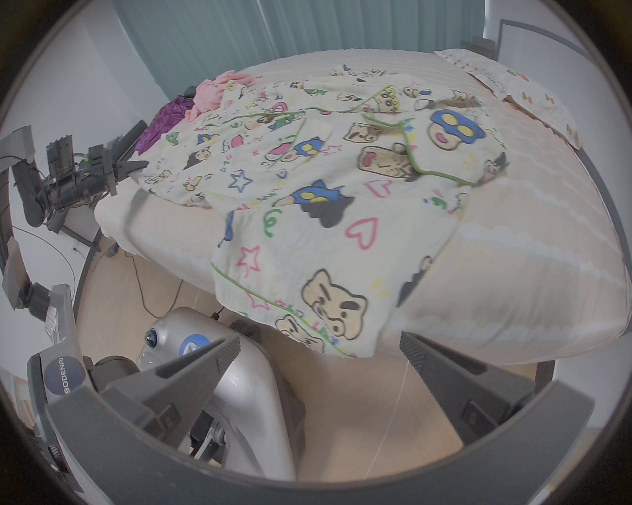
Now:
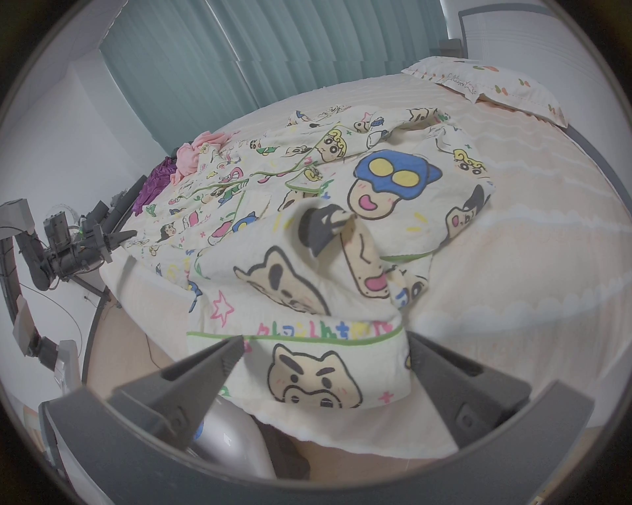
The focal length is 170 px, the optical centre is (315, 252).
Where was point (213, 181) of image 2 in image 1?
[254, 111]
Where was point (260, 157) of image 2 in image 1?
[309, 96]
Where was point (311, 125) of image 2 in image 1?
[358, 80]
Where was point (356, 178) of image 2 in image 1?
[432, 121]
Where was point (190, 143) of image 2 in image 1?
[211, 80]
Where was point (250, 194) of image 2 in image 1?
[312, 122]
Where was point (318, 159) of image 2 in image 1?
[374, 108]
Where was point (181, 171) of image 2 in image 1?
[198, 107]
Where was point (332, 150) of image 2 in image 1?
[387, 103]
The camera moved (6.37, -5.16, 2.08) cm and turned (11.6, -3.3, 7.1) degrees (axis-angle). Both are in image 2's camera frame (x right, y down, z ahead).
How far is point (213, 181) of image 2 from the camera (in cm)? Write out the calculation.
Match in image 1: (254, 111)
Lens distortion: too large to triangulate
Depth by eye ≈ 25.5 cm
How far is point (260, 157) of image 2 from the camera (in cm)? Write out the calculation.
Match in image 1: (309, 96)
Lens distortion: too large to triangulate
Depth by eye ≈ 24.8 cm
